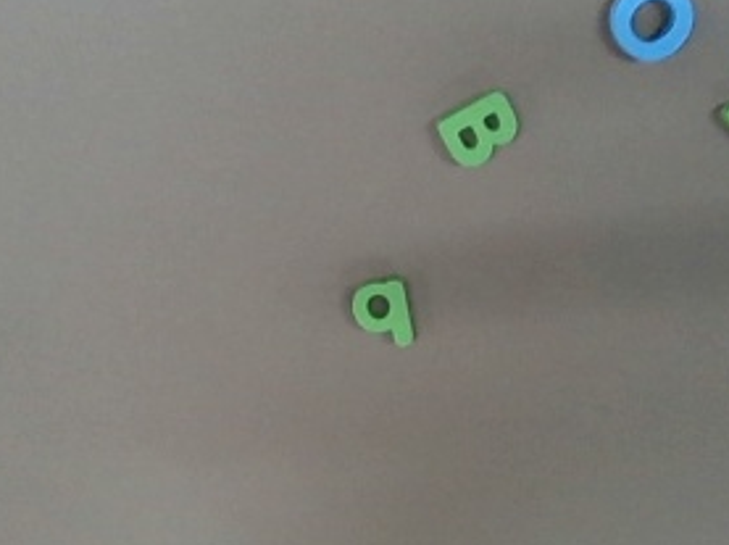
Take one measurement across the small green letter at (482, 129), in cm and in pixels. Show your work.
Actual size ≈ 3.2 cm
Opposite edges: (446, 148), (514, 114)
Size in the image = sqrt((514 - 446)^2 + (148 - 114)^2) = 76 px
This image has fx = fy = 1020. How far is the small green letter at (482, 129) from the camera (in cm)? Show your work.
Depth = focal length * actual size / size in the image = 1020 * 3.2 / 76 = 42.9 cm
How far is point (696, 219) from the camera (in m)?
0.455
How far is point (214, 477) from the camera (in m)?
0.500
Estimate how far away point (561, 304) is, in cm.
46.8
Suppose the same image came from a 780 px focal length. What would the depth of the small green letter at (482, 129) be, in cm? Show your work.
Depth = focal length * actual size / size in the image = 780 * 3.2 / 76 = 32.8 cm
